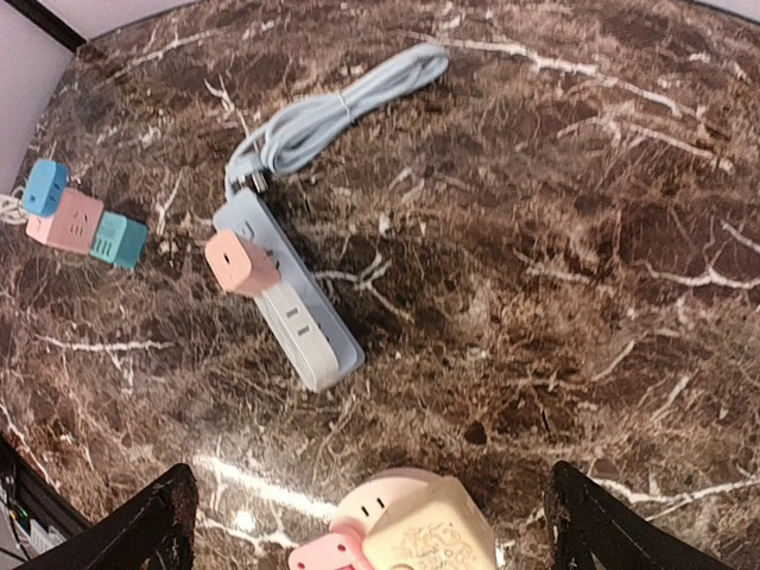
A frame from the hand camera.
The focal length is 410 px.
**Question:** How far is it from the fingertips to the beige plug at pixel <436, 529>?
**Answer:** 11.2cm.

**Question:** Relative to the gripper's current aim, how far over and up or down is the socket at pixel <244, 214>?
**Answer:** 10.3cm left and 0.3cm up.

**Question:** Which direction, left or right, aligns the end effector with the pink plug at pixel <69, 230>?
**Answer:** Left.

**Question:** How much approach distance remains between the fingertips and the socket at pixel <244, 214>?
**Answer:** 24.8cm.

